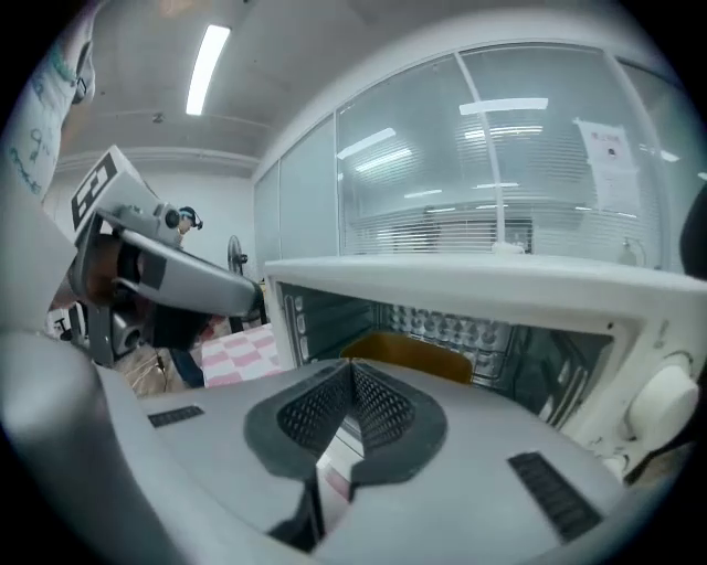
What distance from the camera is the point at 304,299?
26.6cm

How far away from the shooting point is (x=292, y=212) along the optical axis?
1777mm

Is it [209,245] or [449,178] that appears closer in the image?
[449,178]

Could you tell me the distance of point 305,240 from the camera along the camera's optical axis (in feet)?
5.433

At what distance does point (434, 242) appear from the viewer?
33.52 inches

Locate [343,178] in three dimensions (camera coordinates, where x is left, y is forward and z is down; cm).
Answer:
(8.1, 121.4, -80.4)

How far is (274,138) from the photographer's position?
1946 millimetres

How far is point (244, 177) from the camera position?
2559mm

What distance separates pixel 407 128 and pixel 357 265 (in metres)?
1.205

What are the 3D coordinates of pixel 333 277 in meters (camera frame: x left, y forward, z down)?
(0.016, 0.131, -0.001)

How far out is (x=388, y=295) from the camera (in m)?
0.099

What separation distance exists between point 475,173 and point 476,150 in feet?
0.426

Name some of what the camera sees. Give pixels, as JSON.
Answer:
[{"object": "food container", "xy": [411, 356]}, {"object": "pale round knob", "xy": [663, 401]}]

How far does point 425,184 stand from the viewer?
0.822m

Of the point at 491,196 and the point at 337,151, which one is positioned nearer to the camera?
the point at 491,196

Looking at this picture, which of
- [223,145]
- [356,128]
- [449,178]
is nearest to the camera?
[449,178]

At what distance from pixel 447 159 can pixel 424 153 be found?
0.145 meters

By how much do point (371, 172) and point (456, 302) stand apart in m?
1.222
